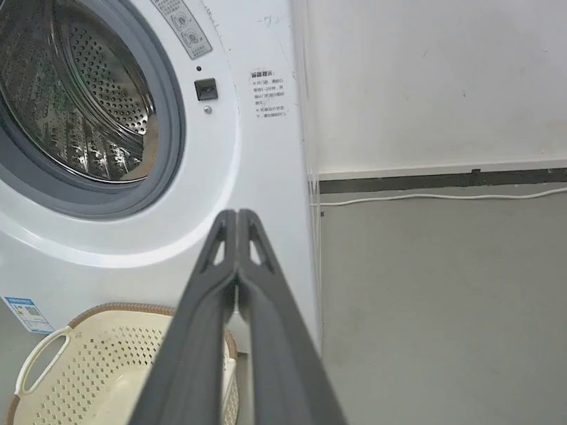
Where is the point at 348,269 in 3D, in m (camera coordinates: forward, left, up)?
(0.794, -0.139, -0.124)

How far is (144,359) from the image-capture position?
601mm

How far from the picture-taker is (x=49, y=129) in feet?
1.66

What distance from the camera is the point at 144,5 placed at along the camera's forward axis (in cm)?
30.8

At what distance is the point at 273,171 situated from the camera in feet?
1.26

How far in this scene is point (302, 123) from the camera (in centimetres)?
35.1

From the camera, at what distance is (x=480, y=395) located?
563 mm

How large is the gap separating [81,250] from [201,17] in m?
0.41

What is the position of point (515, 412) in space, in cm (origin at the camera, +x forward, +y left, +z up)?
(54.0, -33.0, -28.6)

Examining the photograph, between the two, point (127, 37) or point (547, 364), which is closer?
point (127, 37)

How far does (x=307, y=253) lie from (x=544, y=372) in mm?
439

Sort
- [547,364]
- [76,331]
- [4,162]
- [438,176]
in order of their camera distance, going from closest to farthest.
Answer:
[4,162] → [76,331] → [547,364] → [438,176]

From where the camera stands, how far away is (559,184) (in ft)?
3.08

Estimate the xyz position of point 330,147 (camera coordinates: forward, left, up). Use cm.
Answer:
(95.1, -12.2, 17.7)

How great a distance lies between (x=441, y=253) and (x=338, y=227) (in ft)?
0.77

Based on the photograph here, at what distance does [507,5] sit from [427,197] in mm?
454

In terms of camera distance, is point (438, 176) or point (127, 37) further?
point (438, 176)

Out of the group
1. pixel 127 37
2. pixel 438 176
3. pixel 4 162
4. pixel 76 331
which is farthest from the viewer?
pixel 438 176

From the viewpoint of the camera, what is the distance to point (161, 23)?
317 millimetres

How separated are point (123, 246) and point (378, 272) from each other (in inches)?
20.87

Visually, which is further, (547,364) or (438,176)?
(438,176)

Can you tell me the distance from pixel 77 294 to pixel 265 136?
0.46 metres

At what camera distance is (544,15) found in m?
0.74
